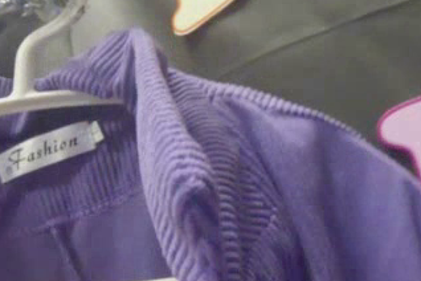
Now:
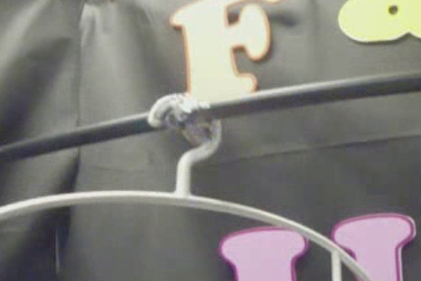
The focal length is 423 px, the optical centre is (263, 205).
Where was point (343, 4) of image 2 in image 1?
out of view
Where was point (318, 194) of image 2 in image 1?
[350, 81]
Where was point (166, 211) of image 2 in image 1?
hidden
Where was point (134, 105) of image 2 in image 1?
hidden
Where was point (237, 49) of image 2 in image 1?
out of view
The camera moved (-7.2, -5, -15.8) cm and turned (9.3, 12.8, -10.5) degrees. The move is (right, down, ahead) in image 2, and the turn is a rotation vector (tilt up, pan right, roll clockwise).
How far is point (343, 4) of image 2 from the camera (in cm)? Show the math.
In image 1: out of view, so can't triangulate
Estimated depth ~ 74.8 cm
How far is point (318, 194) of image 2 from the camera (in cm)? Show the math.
In image 1: (350, 81)
Lens distortion: too large to triangulate
Estimated depth ~ 65.3 cm
